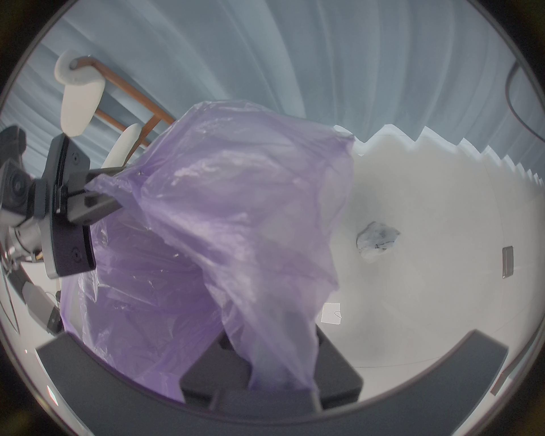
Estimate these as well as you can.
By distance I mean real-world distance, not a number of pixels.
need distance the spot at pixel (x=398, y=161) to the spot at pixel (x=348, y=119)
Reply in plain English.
0.232 m or so.

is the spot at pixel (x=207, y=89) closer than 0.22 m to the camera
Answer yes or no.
No

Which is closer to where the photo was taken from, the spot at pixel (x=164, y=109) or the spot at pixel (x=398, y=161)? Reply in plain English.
The spot at pixel (x=164, y=109) is closest.

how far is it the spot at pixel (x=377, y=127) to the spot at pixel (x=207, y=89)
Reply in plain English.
Approximately 0.613 m.

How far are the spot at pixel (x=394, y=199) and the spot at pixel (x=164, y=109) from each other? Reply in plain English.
Estimated: 0.766 m.

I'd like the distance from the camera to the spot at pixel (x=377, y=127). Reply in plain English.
Approximately 0.407 m.

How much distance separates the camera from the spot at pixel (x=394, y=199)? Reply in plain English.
0.360 m.

